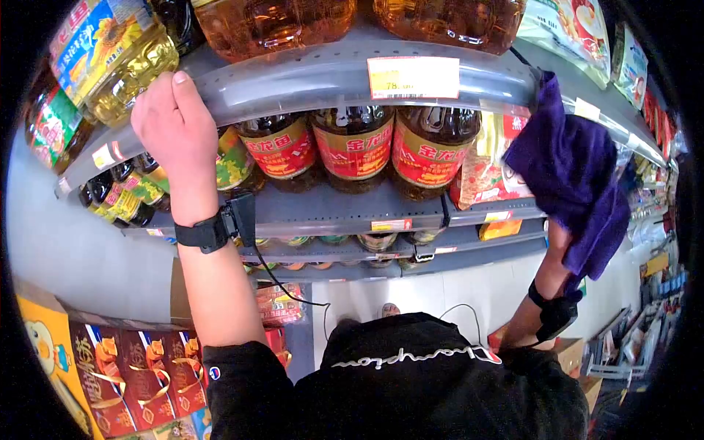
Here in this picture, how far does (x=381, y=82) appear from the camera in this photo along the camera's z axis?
161 millimetres

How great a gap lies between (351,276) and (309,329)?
46.9 cm

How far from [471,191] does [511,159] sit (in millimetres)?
292

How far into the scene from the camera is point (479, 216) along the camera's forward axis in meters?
0.52

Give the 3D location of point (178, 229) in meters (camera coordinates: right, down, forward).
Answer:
(-0.184, 0.021, 0.188)

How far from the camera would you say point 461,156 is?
34.7 centimetres

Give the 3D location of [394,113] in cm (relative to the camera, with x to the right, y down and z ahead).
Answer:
(7.4, -16.7, 35.5)

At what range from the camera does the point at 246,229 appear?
0.830ft

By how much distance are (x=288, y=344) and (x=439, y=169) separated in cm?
137.8

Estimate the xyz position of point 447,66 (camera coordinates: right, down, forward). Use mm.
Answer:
(81, -121, 147)

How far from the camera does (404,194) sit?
1.768 ft

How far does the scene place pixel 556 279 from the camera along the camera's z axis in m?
0.18

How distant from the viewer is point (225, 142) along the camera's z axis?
0.40 metres

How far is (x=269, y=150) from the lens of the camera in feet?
1.25

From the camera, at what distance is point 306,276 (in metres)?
1.31

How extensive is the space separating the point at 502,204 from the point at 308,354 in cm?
141.2
